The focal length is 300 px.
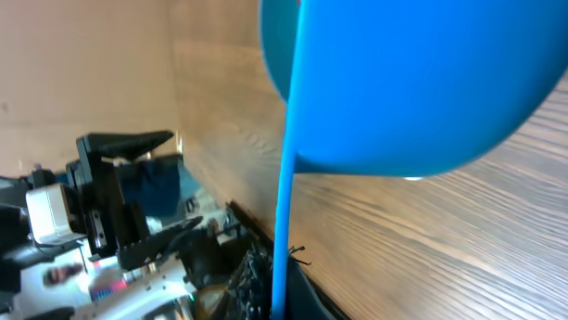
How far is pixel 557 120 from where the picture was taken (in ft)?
0.69

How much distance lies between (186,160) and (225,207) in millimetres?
364

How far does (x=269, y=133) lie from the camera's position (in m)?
0.54

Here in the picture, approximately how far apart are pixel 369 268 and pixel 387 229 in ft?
0.23

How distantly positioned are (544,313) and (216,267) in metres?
0.46

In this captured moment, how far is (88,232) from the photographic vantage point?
0.27 meters

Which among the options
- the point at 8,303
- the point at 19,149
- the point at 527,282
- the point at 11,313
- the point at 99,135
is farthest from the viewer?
the point at 19,149

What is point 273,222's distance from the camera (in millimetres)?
595

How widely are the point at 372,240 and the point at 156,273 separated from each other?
1.262 ft

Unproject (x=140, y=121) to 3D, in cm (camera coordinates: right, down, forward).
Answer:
(-47.8, -12.9, 98.6)

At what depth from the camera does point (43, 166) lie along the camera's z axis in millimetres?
869

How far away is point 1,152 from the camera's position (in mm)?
800

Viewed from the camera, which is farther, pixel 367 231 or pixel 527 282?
pixel 367 231

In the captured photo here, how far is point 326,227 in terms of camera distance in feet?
1.49

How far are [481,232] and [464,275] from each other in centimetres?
5.0

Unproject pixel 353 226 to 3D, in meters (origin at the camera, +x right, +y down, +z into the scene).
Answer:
(0.093, 0.090, 0.405)

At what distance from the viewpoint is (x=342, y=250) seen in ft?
1.43

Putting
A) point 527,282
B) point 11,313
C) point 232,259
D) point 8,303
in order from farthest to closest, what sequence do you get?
point 232,259, point 11,313, point 8,303, point 527,282

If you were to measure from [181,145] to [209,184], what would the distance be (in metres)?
0.28

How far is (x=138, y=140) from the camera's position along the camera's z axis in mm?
308

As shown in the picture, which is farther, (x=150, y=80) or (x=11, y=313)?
(x=150, y=80)

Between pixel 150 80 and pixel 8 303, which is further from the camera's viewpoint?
pixel 150 80

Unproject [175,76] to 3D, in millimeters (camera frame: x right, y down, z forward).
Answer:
(-355, -273, 974)
